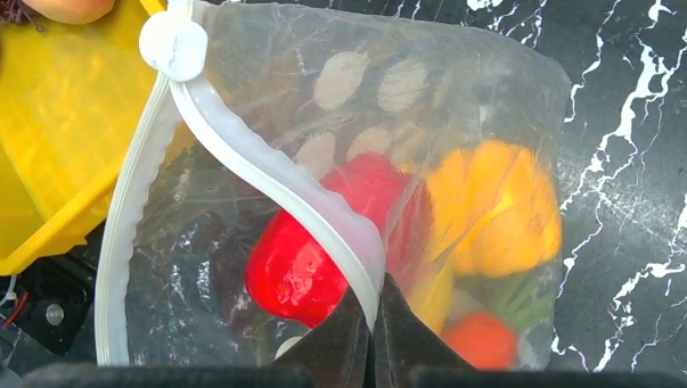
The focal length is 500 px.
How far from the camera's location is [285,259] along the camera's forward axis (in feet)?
0.503

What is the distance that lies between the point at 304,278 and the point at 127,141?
14.01 inches

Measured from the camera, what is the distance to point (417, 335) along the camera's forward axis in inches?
3.76

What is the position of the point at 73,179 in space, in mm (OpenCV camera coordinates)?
(-245, -13, 467)

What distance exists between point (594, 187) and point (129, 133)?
38.3cm

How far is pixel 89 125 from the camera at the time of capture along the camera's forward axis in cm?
46.6

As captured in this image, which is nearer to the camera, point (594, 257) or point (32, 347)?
point (594, 257)

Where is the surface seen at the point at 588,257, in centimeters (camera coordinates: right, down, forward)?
(16.7, 4.3, 32.3)

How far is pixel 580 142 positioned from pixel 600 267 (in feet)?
0.284

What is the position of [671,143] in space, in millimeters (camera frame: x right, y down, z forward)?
(216, -33, 311)

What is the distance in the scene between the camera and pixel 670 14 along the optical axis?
0.316m

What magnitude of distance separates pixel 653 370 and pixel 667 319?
3.5cm

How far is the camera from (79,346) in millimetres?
460

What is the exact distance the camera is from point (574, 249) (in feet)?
1.070

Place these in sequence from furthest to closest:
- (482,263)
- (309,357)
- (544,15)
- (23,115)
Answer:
1. (23,115)
2. (544,15)
3. (482,263)
4. (309,357)

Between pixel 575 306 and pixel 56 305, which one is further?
pixel 56 305

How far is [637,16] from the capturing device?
1.059 ft

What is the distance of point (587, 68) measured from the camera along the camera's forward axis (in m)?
0.331

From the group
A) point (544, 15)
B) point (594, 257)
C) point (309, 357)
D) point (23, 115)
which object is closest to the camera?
point (309, 357)

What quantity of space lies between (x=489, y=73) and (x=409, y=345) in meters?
0.200

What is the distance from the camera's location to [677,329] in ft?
0.990

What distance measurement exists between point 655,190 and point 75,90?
487 mm
